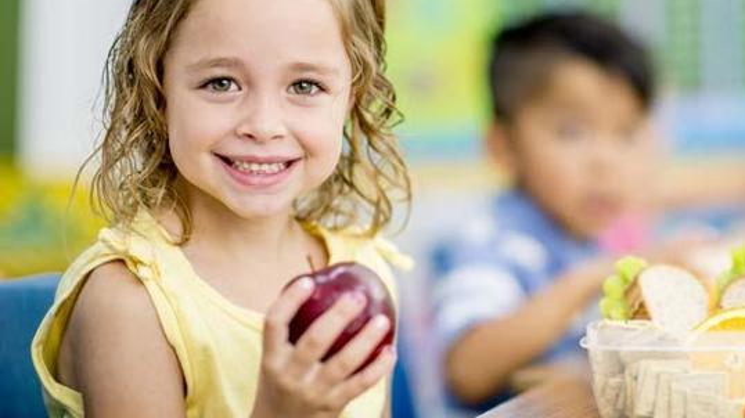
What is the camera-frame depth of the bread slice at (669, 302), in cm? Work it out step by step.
Opposite edges: (639, 298), (709, 298)
Physical size across the view ≈ 4.0 cm
Size in pixels = 709 - 639 = 70 px
Focal length ≈ 2810 px
Distance from the camera = focal length × physical size / size in pixels = 2810 × 4.0 / 70 = 160.6 cm
